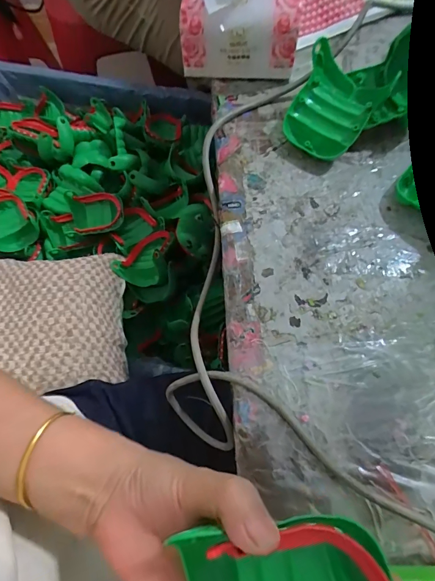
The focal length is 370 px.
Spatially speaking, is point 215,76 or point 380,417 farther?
point 215,76

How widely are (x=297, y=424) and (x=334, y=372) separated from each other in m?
0.06

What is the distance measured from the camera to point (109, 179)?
0.69 meters

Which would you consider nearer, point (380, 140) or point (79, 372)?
point (380, 140)

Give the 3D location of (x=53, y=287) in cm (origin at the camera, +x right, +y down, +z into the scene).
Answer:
(-23.1, -0.4, 51.9)

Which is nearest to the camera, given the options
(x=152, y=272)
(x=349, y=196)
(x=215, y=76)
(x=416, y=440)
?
(x=416, y=440)

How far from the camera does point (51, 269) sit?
53.4 cm

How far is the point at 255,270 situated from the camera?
1.155 feet

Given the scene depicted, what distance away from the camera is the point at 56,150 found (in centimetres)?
71.7

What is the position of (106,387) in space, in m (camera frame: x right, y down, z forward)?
(-0.142, 0.124, 0.469)

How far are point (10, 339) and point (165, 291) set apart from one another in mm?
233

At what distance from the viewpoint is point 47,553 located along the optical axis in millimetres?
250

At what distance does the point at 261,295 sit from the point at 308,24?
1.158ft

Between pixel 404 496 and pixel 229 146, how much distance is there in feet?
1.17

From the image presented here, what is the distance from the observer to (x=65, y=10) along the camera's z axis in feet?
2.48

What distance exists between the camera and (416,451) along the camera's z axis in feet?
0.95

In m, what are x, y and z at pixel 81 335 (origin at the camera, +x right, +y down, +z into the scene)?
(-0.185, 0.061, 0.501)

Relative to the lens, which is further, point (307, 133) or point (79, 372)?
point (79, 372)

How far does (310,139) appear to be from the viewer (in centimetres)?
38.0

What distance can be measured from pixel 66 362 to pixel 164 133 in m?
0.51

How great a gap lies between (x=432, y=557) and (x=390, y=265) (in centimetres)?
23.3

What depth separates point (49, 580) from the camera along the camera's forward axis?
0.788 ft

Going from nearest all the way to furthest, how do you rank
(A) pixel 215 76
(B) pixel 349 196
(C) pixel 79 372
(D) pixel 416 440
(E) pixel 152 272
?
(D) pixel 416 440, (B) pixel 349 196, (A) pixel 215 76, (C) pixel 79 372, (E) pixel 152 272
